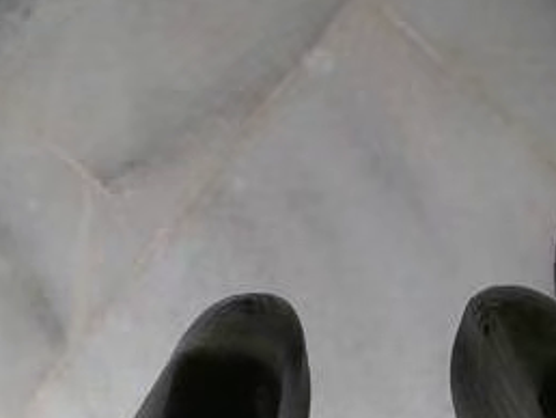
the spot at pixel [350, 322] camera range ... 66.2 cm.
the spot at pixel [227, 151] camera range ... 68.5 cm.
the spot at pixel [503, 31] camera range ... 63.4 cm.
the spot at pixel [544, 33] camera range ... 62.7 cm.
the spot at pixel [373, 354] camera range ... 65.8 cm.
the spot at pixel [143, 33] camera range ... 70.3 cm.
